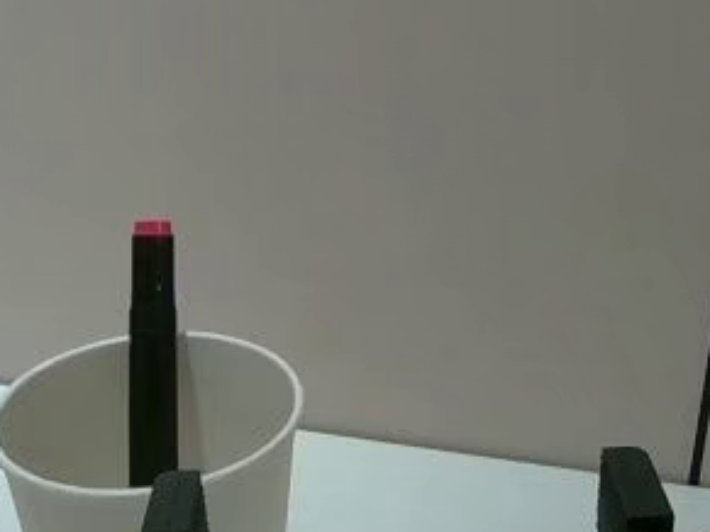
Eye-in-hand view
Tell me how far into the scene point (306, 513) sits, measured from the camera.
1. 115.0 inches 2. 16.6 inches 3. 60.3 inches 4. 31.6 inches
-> 2
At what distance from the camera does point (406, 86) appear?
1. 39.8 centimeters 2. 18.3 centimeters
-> 1
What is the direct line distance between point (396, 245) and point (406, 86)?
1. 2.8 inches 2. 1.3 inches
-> 1
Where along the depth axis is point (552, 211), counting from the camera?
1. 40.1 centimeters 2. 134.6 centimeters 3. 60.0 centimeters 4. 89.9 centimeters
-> 1
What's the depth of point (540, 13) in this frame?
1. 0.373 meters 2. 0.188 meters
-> 1
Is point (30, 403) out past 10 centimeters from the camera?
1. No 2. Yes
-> 2
